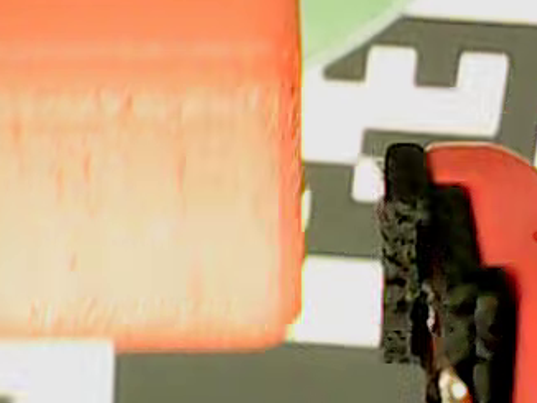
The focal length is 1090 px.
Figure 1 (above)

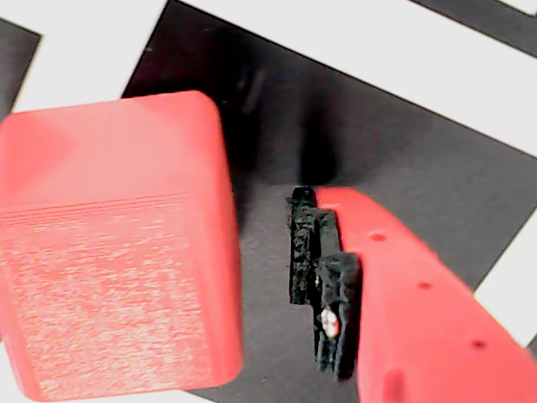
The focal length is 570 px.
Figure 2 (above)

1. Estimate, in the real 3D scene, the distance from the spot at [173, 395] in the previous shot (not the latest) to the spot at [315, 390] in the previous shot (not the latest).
about 0.014 m
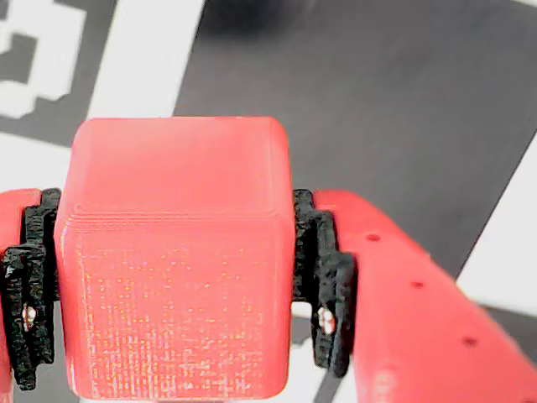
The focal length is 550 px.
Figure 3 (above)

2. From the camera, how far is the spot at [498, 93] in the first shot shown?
about 0.093 m
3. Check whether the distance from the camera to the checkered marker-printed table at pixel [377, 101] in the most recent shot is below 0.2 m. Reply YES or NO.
YES
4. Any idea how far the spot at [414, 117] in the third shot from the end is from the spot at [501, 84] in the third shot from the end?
about 0.008 m
